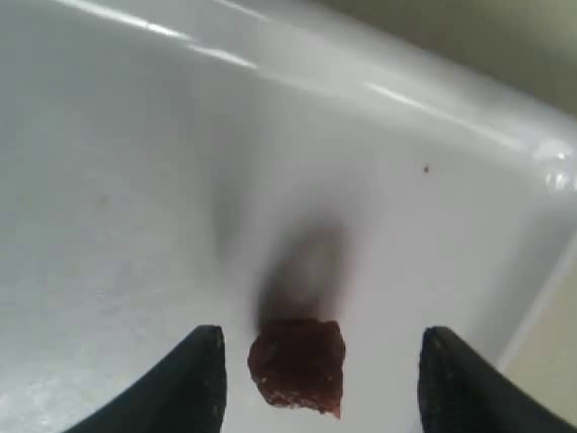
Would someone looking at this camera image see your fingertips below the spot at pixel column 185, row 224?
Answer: yes
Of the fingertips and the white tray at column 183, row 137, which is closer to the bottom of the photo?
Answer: the fingertips
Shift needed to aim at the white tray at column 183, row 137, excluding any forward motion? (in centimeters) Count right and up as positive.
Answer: [-3.0, +5.1]
